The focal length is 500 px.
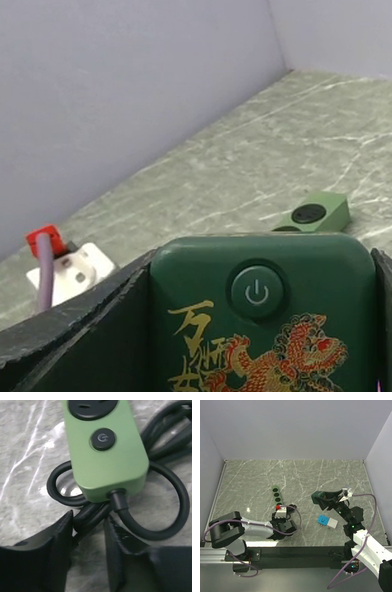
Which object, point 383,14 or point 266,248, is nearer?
point 266,248

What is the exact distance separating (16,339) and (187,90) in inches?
33.51

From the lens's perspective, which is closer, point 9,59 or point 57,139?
point 9,59

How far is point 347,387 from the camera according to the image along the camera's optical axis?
0.362 ft

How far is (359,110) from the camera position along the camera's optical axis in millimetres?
713

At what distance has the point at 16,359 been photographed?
0.244ft

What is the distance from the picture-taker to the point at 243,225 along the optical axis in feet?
1.97

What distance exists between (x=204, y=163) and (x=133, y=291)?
0.66 m

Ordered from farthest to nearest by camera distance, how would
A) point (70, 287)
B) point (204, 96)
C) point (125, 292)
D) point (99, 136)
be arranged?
1. point (204, 96)
2. point (99, 136)
3. point (70, 287)
4. point (125, 292)

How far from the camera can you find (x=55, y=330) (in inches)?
3.57

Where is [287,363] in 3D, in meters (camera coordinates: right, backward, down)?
(0.021, -0.114, 0.039)

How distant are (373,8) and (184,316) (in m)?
0.71

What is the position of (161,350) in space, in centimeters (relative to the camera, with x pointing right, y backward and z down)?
(-0.8, -12.2, 3.7)

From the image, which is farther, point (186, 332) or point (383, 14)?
point (383, 14)

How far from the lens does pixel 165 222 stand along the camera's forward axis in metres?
0.68

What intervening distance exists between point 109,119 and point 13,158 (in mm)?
158

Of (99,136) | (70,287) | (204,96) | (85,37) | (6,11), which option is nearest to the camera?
(70,287)

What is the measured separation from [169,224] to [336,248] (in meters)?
0.56

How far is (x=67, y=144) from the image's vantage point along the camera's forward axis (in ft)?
2.76

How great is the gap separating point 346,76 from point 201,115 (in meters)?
0.27

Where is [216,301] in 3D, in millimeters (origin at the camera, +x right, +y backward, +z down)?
(5, -120, 25)

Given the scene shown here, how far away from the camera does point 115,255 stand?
0.67 m

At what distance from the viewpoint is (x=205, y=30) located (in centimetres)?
89.6
